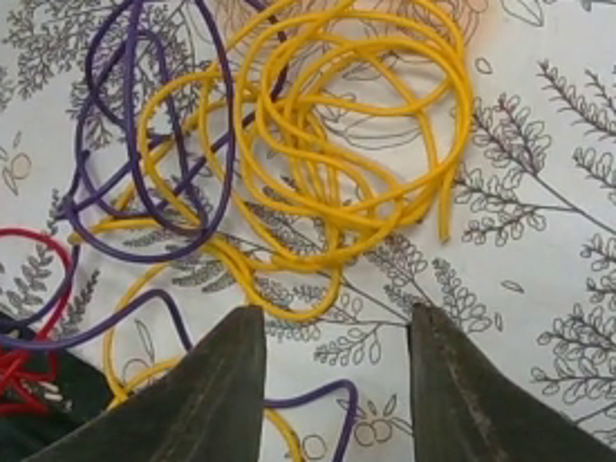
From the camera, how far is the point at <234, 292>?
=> 217mm.
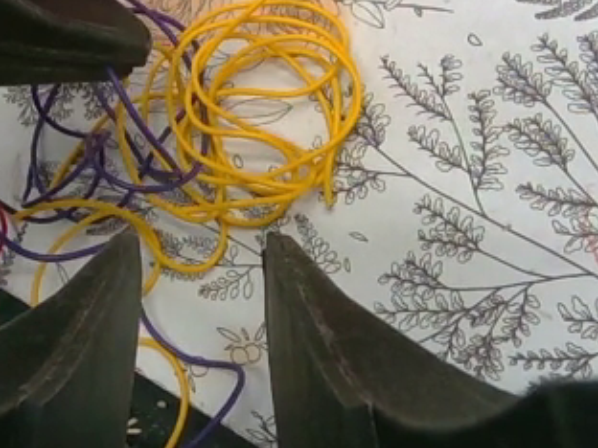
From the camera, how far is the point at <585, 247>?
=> 187mm.
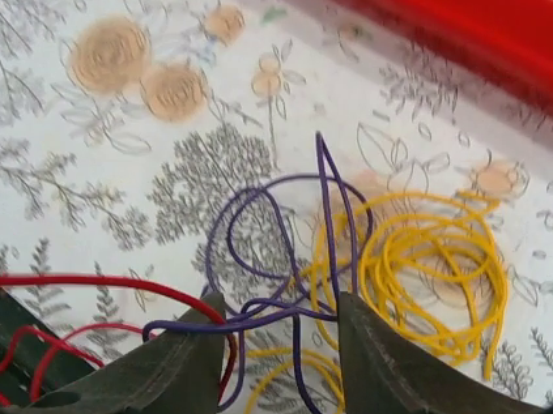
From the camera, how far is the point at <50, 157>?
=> 239mm.
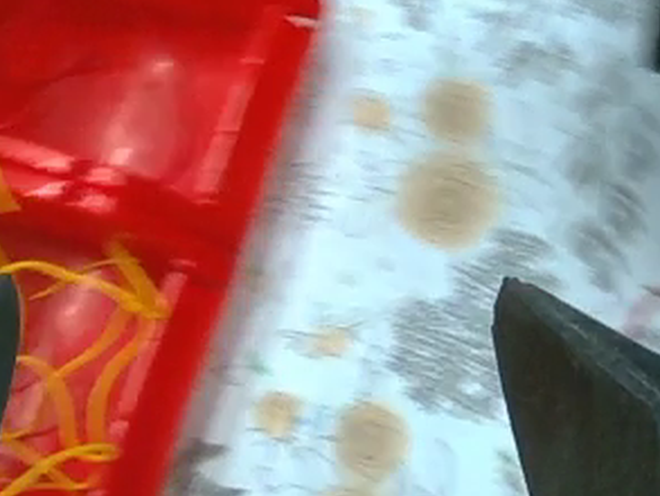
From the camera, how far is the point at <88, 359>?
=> 369mm.
